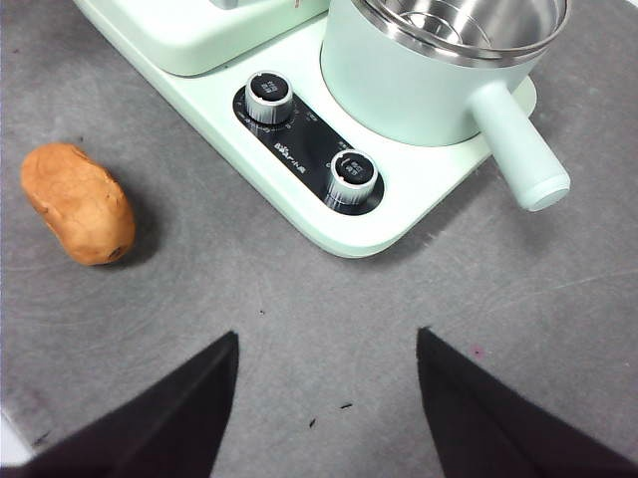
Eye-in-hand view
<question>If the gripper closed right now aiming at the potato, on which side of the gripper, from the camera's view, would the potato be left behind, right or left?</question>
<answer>left</answer>
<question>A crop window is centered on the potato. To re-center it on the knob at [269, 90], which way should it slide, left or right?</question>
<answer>right</answer>
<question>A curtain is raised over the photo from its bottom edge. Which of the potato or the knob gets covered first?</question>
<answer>the potato</answer>
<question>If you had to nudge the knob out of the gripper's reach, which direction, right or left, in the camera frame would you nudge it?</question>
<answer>left</answer>
